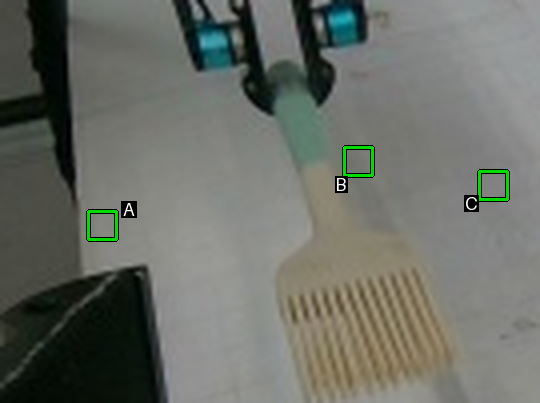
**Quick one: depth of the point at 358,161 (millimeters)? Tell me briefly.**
414 mm from the camera.

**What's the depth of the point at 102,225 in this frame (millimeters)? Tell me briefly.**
415 mm.

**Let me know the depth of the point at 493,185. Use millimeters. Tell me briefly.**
I'd say 384 mm.

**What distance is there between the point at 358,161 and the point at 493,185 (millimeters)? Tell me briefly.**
It comes to 66 mm.

